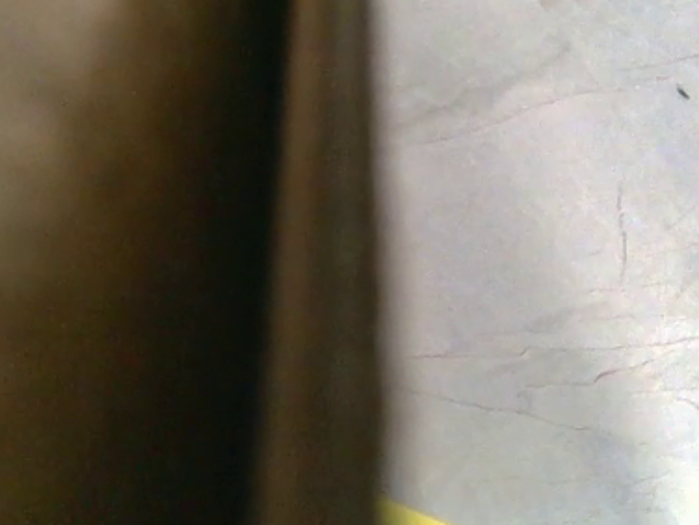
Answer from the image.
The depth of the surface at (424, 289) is 34.2 cm.
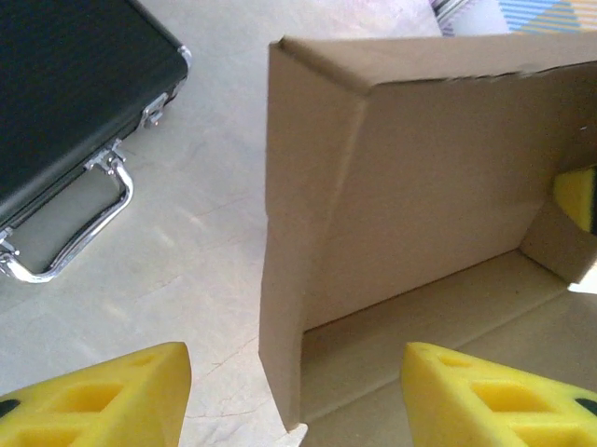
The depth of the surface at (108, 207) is 28.5 cm.
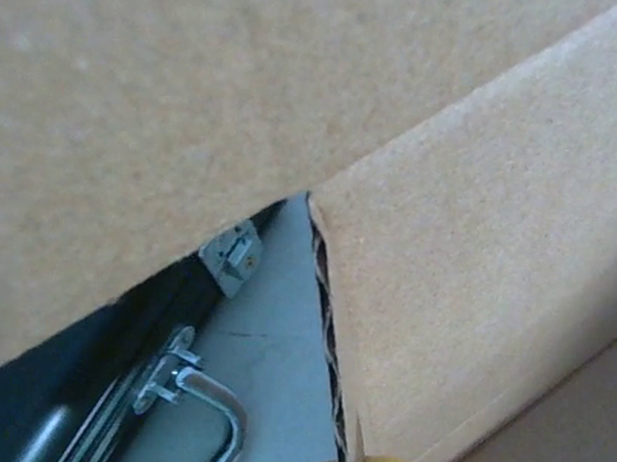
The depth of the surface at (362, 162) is 6.2 cm.
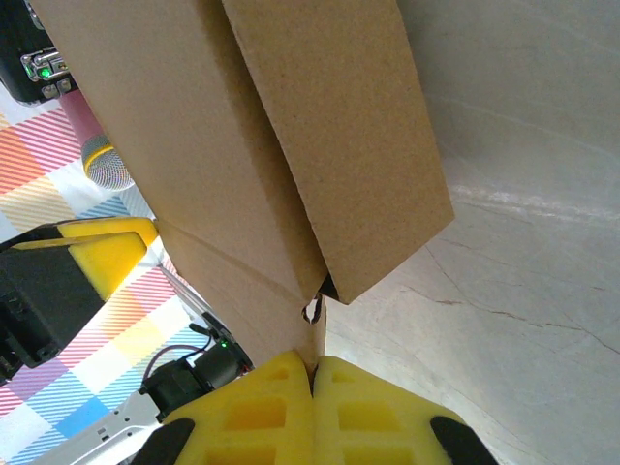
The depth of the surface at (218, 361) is 57.0 cm.
